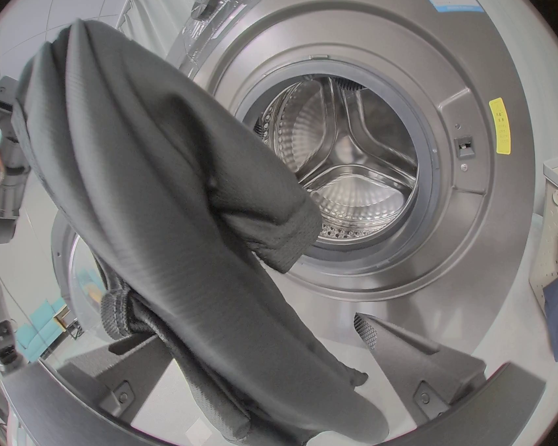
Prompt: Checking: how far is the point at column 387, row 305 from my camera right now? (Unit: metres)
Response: 0.260 metres.

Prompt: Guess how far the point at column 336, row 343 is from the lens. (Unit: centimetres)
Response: The depth is 42.4 centimetres.

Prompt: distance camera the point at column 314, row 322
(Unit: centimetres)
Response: Somewhere near 42.8 centimetres.

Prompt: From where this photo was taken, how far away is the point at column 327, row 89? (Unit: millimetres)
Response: Somewhere near 387 millimetres.

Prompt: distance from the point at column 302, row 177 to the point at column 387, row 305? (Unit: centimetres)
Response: It's about 44.5 centimetres.

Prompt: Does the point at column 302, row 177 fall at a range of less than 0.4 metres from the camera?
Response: nope

